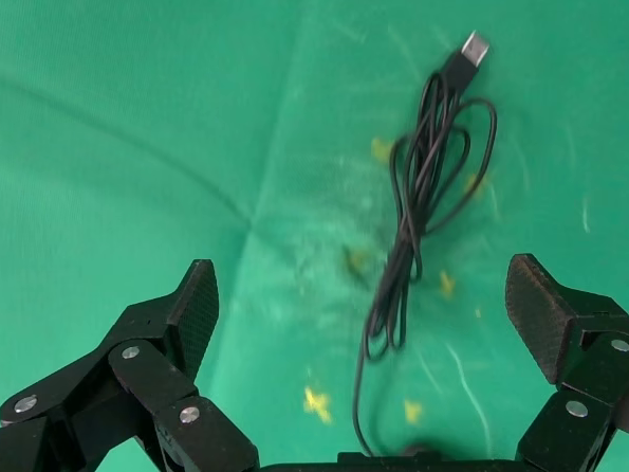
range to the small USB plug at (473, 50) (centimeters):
24.1
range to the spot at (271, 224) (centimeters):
24.6
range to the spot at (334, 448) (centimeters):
27.3
